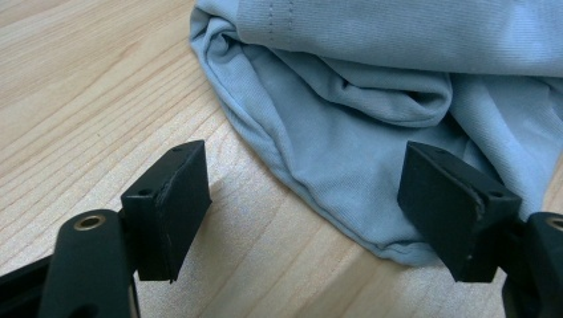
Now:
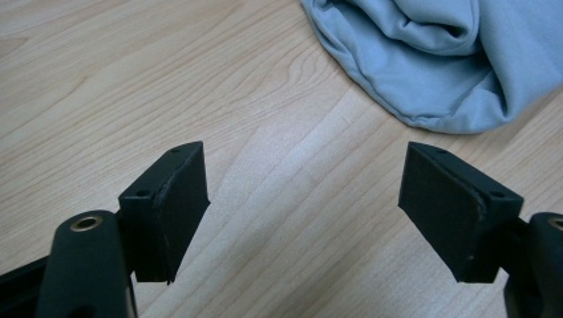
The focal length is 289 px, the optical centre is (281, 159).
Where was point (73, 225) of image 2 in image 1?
on the gripper
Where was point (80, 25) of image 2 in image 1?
out of view
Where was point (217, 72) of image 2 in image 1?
[73, 170]
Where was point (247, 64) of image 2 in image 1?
[122, 152]
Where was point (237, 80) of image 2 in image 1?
[103, 183]
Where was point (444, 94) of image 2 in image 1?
hidden
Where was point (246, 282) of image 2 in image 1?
out of view
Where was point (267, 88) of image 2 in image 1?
hidden
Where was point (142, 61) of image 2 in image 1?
out of view
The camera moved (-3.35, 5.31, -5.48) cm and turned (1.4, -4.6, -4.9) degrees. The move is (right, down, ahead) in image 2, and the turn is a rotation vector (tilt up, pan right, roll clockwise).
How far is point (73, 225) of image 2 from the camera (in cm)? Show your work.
In image 1: it moves with the camera, so can't triangulate
Estimated depth ~ 6.7 cm
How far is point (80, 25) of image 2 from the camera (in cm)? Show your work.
In image 1: out of view, so can't triangulate
Estimated depth ~ 19.8 cm
